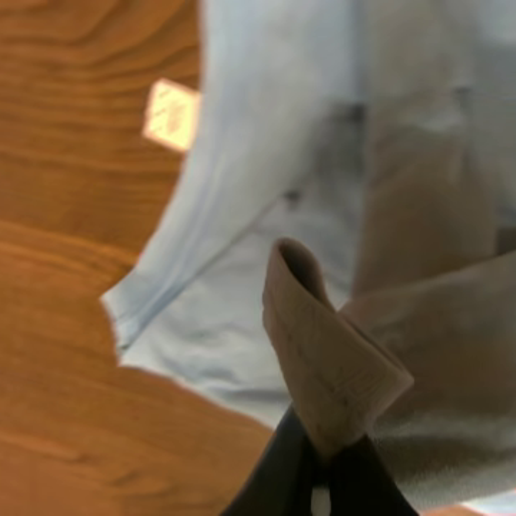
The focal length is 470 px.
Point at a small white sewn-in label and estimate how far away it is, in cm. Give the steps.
Pixel: (171, 116)
Edges: (162, 144), (181, 85)
Apparent size = sqrt((181 - 162)^2 + (144 - 85)^2) = 62 px
True size ≈ 2.8 cm
Depth = focal length * true size / apparent size = 470 * 2.8 / 62 = 21.2 cm
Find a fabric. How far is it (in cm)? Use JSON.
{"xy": [512, 159], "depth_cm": 17.8}
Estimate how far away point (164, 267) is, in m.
0.241
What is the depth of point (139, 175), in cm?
22.7
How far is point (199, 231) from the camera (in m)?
0.229
